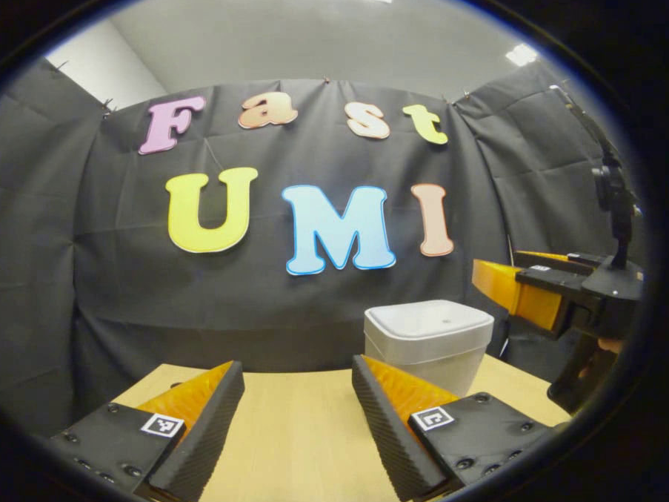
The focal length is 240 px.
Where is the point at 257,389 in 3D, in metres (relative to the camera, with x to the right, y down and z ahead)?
(-0.201, 0.459, 0.551)

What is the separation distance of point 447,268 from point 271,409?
88.8 centimetres

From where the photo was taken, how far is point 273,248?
78.5cm

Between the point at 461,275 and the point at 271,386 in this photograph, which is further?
the point at 461,275

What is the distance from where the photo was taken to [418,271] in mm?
909

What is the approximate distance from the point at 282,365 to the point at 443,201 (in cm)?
101.3

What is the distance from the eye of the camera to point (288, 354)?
2.419ft

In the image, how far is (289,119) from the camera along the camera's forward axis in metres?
0.874

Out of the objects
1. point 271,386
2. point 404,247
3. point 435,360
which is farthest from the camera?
point 404,247

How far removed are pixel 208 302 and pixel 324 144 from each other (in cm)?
82.5

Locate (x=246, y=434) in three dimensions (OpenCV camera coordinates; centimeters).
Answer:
(-16.2, 45.7, 34.2)

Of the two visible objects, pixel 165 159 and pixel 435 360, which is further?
pixel 165 159

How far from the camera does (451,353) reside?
0.341 m

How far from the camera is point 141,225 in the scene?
69.4 centimetres

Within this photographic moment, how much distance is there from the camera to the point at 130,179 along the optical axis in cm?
69.7

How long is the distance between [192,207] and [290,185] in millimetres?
380

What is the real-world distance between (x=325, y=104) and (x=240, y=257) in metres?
0.882

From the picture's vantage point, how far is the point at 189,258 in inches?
28.34

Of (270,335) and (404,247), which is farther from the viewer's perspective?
(404,247)

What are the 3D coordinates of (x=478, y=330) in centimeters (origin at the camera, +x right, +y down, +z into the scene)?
(27.0, 15.3, 34.8)

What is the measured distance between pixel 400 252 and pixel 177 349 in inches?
37.36

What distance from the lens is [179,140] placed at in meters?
0.764

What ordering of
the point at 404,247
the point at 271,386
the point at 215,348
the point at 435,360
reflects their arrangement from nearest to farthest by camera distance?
the point at 435,360, the point at 271,386, the point at 215,348, the point at 404,247
